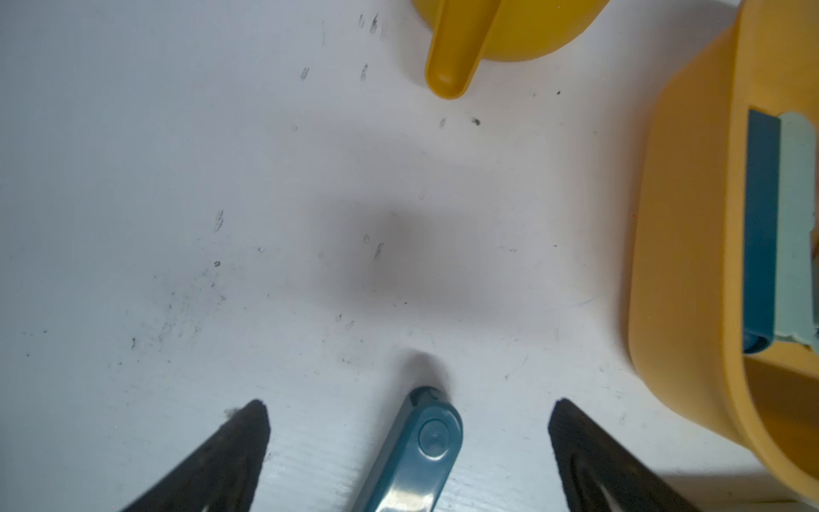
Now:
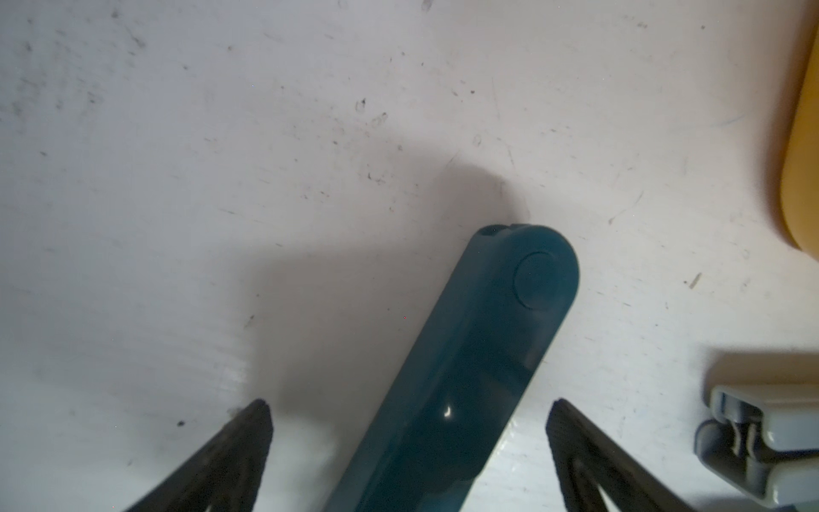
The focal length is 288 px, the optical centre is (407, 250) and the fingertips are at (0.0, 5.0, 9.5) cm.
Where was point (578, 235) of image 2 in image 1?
[483, 389]
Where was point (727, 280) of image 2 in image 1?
[606, 416]
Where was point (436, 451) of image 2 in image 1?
out of view
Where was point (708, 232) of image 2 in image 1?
[583, 380]
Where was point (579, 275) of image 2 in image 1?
[462, 432]
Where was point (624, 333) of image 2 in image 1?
[526, 461]
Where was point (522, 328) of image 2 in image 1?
[426, 469]
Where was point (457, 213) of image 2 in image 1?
[398, 379]
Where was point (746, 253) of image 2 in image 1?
[618, 394]
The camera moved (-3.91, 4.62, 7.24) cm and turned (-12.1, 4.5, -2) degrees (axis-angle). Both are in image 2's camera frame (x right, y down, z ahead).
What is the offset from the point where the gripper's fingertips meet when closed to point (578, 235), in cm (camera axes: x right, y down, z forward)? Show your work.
Same point in image 1: (483, 389)
Lens distortion: small
Without the rotation = (483, 389) rotated by (12.1, -4.5, 2) degrees = (451, 320)
Parallax in x = 451 − 578 = -127 px
Pixels from centre = 451 − 407 = 44 px
Depth = (focal length × move right − pixels from centre × move ahead) / parallax = (288 × (-3.91) − 44 × 7.24) / (-127) = (-1126.08 − 318.56) / (-127) = -1444.64 / (-127) = 11.4 cm
Right of the camera = (x − centre x) × depth / focal length = (578 − 407) × 11.4 / 288 = 6.8 cm
Down from the camera = (y − centre y) × depth / focal length = (235 − 250) × 11.4 / 288 = -0.6 cm
From the fingertips = (right, down, depth) − fingertips = (6.8, -0.6, 11.4) − (0.0, 5.0, 9.5) = (6.8, -5.6, 1.9) cm
Between the fingers? no
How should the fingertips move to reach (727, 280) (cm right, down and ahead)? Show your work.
Same point in image 1: (606, 416)
Lens distortion: small
Without the rotation = (606, 416) rotated by (12.1, -4.5, 2) degrees = (555, 343)
Parallax in x = 555 − 727 = -172 px
Pixels from centre = 555 − 407 = 148 px
Depth = (focal length × move right − pixels from centre × move ahead) / parallax = (288 × (-3.91) − 148 × 7.24) / (-172) = (-1126.08 − 1071.52) / (-172) = -2197.6 / (-172) = 12.8 cm
Right of the camera = (x − centre x) × depth / focal length = (727 − 407) × 12.8 / 288 = 14.2 cm
Down from the camera = (y − centre y) × depth / focal length = (280 − 250) × 12.8 / 288 = 1.3 cm
From the fingertips = (right, down, depth) − fingertips = (14.2, 1.3, 12.8) − (0.0, 5.0, 9.5) = (14.2, -3.7, 3.3) cm
Between the fingers? no
